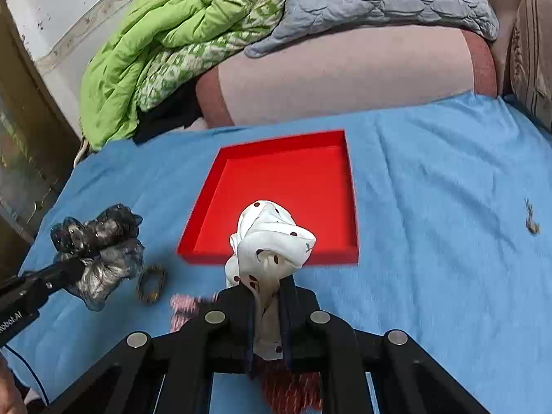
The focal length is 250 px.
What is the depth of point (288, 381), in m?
0.187
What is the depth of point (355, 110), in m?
0.529
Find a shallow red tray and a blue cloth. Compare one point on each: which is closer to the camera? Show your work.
Shallow red tray: at (304, 173), depth ≈ 40.7 cm
Blue cloth: at (425, 273), depth ≈ 23.4 cm
Depths: 23.4 < 40.7
Answer: blue cloth
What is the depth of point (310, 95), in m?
0.531
